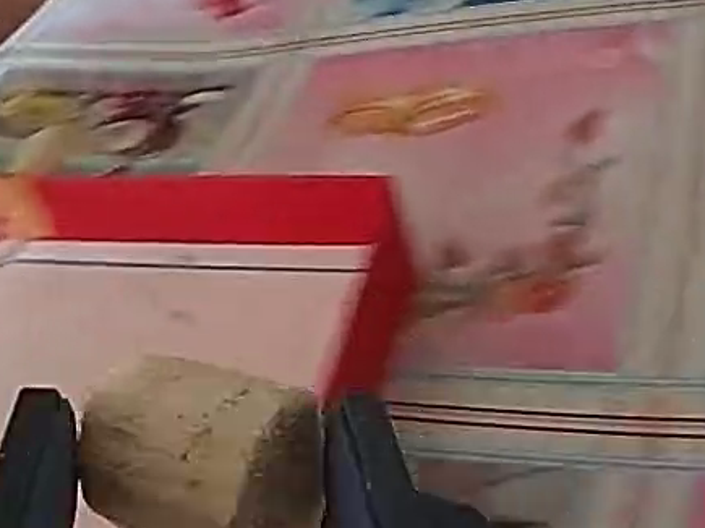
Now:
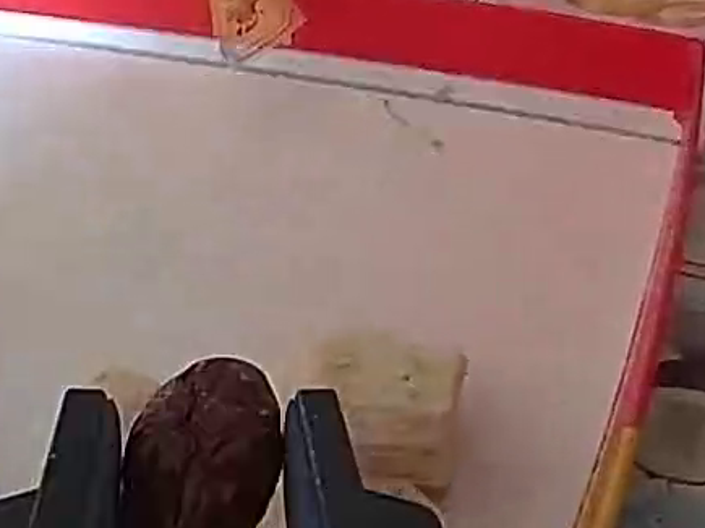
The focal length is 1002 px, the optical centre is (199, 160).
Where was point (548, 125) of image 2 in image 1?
[276, 280]
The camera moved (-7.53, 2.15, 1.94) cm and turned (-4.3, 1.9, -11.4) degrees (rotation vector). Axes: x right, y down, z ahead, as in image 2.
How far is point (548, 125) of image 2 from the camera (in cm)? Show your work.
In image 1: (276, 280)
Lens distortion: too large to triangulate
Depth by eye ≈ 22.4 cm
